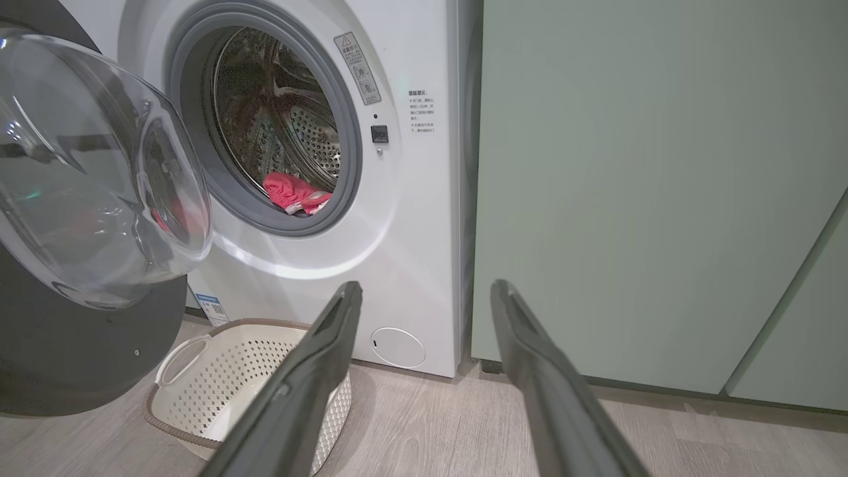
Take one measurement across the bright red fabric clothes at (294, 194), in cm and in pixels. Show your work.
Physical size ≈ 7.6 cm
Endpoints: (286, 212), (302, 179)
Apparent size = √((302 − 286)² + (212 − 179)²) = 37 px
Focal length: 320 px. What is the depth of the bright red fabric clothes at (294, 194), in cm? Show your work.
Distance = focal length × physical size ÷ apparent size = 320 × 7.6 ÷ 37 = 65.7 cm
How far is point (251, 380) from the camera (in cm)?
70.6
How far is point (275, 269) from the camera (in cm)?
64.0
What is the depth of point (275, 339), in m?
0.67
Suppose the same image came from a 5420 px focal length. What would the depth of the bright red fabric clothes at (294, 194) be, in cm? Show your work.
Distance = focal length × physical size ÷ apparent size = 5420 × 7.6 ÷ 37 = 1113.3 cm
